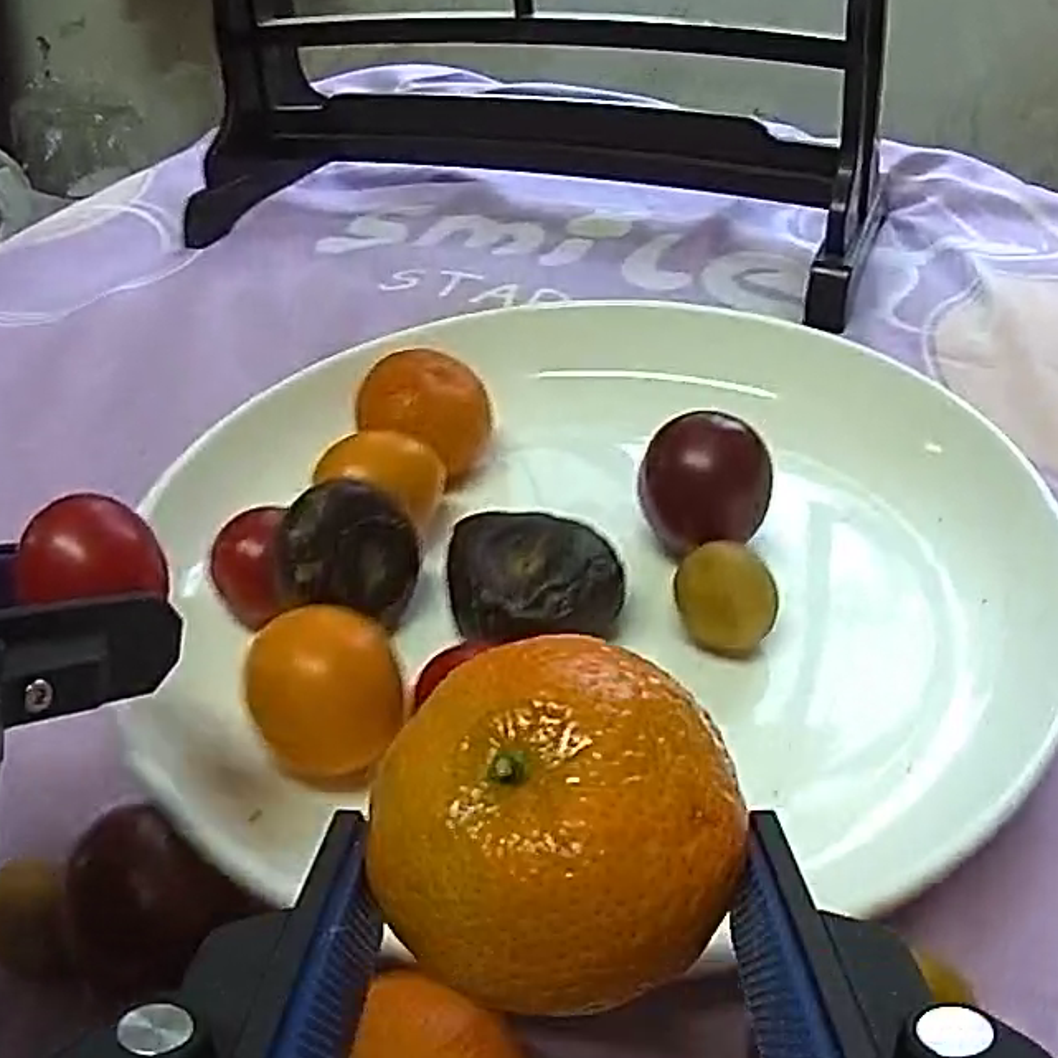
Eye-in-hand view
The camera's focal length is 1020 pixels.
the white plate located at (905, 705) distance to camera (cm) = 24
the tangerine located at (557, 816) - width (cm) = 4
